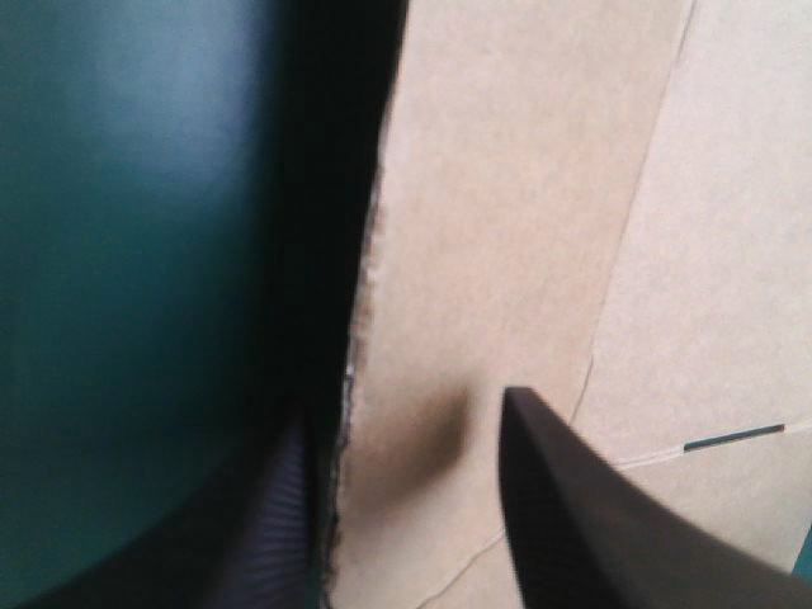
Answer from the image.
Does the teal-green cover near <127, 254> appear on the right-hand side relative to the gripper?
No
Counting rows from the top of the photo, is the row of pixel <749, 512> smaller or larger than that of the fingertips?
The row number is larger for pixel <749, 512>.
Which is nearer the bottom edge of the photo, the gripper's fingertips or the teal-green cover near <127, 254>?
The gripper's fingertips are nearer the bottom of the photo than the teal-green cover near <127, 254>.
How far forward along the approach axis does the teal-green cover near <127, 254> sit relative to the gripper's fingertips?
Around 6 millimeters to go.
